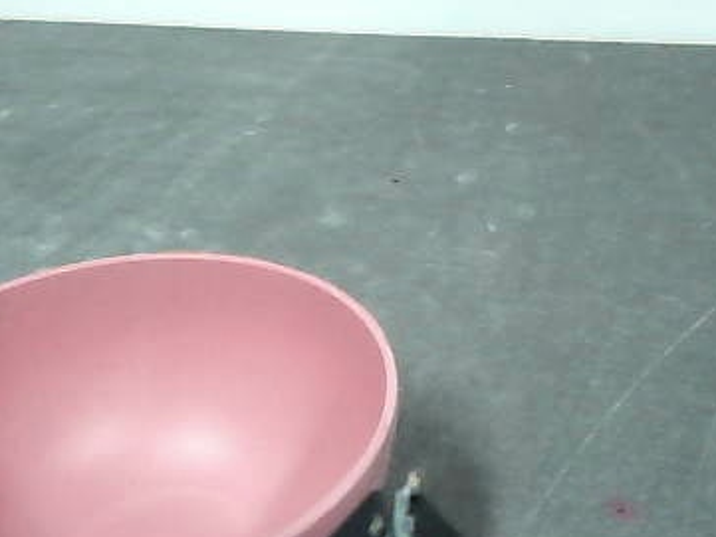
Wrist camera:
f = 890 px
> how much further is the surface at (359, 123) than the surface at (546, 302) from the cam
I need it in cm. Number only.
20.0
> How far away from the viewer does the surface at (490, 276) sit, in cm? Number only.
42.0
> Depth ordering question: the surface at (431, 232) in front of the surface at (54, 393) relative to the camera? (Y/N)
N.
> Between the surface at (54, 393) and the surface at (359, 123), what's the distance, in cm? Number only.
36.2
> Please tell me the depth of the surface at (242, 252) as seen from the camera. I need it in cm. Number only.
45.0
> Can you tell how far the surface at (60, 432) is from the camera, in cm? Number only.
27.3
